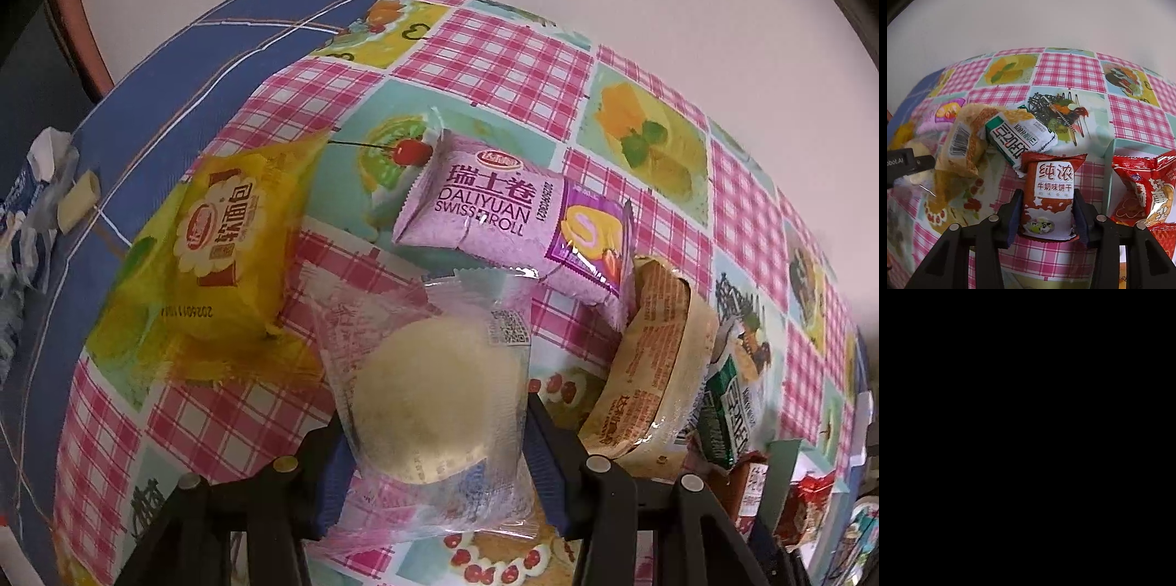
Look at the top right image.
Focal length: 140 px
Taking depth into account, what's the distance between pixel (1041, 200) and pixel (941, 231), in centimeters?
approximately 13.2 cm
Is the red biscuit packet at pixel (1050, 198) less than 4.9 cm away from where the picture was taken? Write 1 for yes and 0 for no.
0
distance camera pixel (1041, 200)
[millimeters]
approximately 96 mm
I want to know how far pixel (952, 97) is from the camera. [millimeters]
approximately 241 mm
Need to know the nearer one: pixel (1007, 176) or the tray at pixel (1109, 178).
the tray at pixel (1109, 178)
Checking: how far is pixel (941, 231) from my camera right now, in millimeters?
approximately 112 mm
